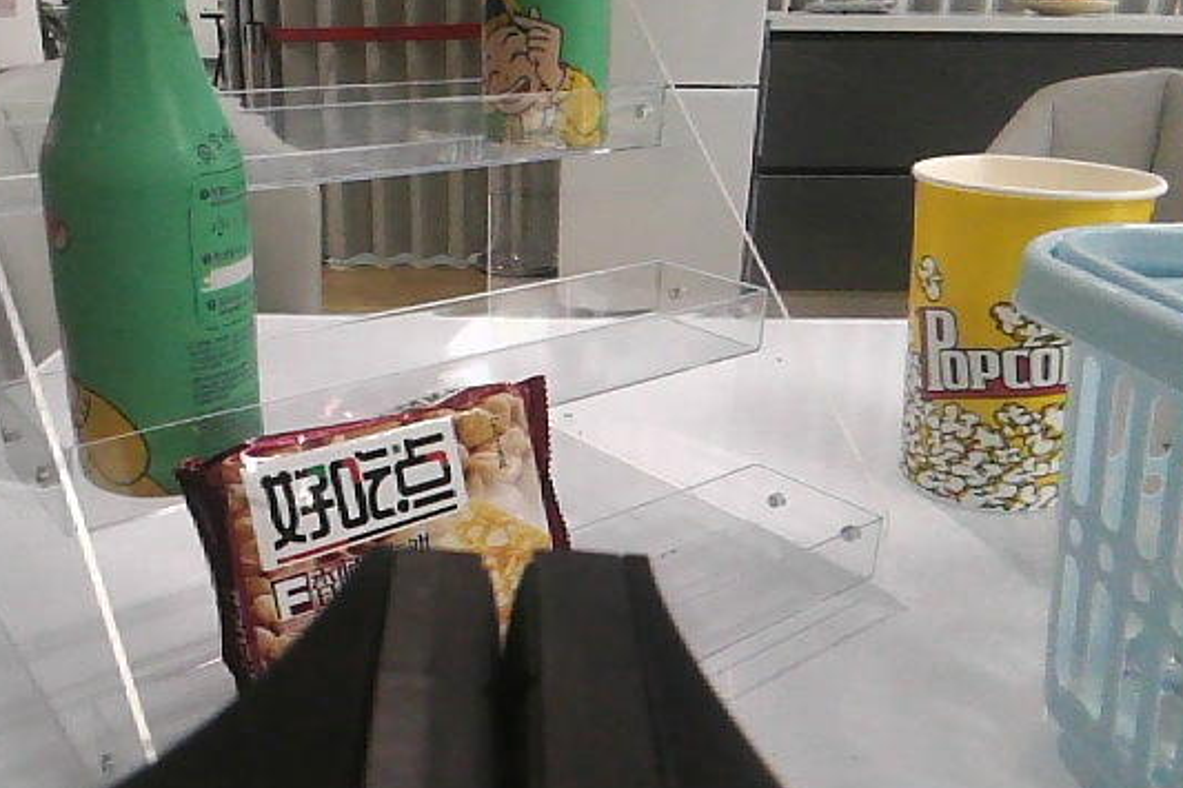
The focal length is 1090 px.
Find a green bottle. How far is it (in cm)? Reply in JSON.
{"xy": [145, 229], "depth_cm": 35.1}
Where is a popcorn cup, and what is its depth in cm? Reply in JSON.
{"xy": [1004, 331], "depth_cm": 55.9}
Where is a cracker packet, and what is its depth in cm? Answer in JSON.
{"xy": [391, 522], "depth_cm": 37.5}
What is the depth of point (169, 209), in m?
0.351
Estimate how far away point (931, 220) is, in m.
0.570
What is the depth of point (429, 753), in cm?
8.1
